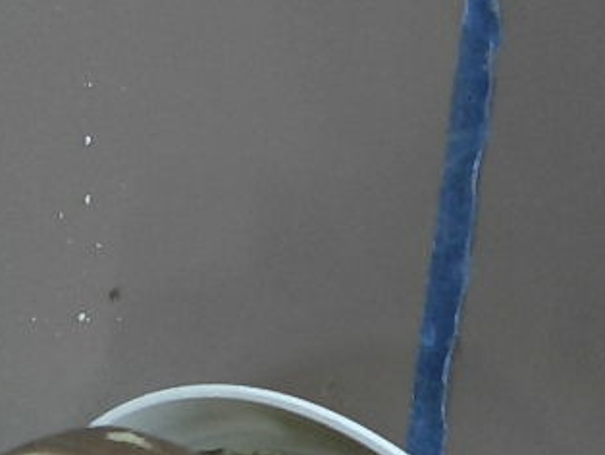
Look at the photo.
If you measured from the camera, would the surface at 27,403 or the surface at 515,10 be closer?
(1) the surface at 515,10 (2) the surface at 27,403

(1) the surface at 515,10

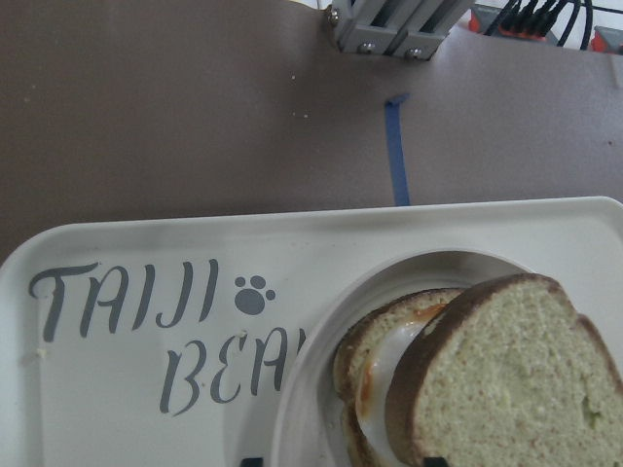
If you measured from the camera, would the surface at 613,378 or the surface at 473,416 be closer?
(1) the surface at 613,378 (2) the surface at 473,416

(2) the surface at 473,416

